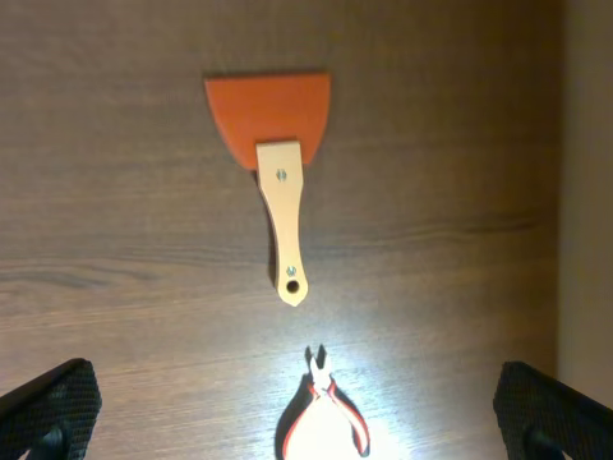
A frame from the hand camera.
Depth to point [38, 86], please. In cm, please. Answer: 28.9 cm.
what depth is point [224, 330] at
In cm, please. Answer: 33.9 cm.
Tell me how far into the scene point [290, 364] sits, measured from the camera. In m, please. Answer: 0.356 m.
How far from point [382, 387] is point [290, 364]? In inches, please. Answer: 3.6 in.
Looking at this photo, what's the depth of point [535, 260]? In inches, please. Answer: 15.9 in.
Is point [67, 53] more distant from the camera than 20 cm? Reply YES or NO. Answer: YES.
